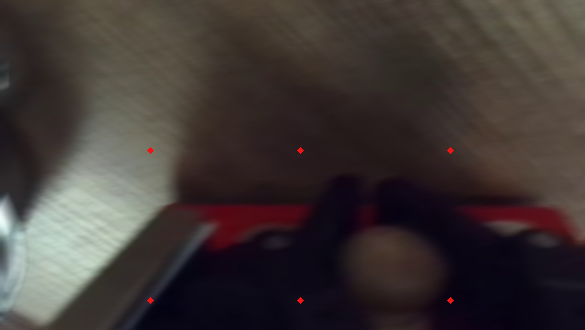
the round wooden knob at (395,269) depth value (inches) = 6
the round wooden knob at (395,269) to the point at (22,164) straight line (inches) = 4
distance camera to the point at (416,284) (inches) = 6
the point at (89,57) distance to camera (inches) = 7
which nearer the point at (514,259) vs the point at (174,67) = point at (514,259)
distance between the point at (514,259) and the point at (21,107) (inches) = 5
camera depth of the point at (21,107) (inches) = 7
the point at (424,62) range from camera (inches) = 7
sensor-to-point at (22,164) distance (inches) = 7
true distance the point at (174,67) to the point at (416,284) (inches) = 3
